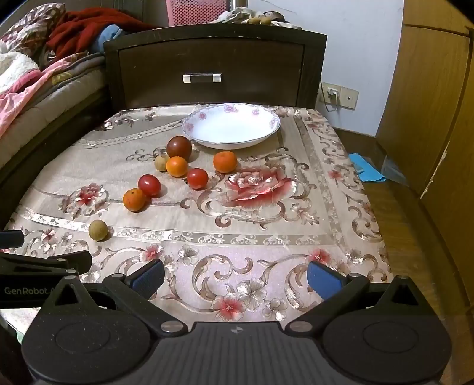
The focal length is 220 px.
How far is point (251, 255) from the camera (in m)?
0.223
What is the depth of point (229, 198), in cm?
28.2
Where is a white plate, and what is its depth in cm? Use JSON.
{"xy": [229, 126], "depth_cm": 41.1}
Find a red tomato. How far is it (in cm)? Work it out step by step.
Location: (198, 178)
Edge pixels: (187, 178), (208, 178)
Apparent span = 208 − 187 = 21 px
Actual span ≈ 2.9 cm
Distance = focal length × actual span ÷ apparent span = 220 × 2.9 ÷ 21 = 30.4 cm
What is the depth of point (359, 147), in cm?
89.6
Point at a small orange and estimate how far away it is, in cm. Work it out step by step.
Location: (224, 159)
Edge pixels: (213, 162), (237, 162)
Apparent span = 237 − 213 = 24 px
Actual span ≈ 3.4 cm
Distance = focal length × actual span ÷ apparent span = 220 × 3.4 ÷ 24 = 31.2 cm
